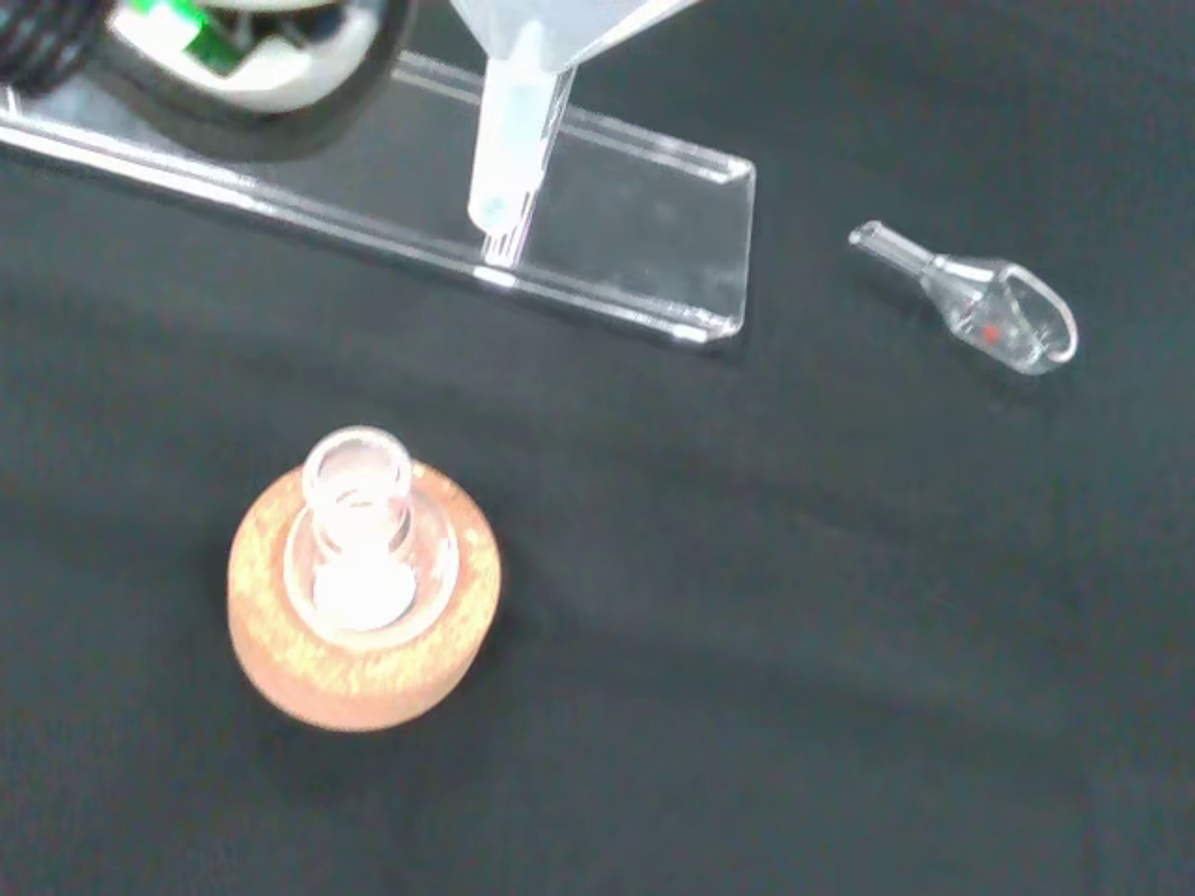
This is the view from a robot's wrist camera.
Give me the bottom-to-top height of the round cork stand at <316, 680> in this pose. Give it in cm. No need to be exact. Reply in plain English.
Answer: I'd say 3 cm.
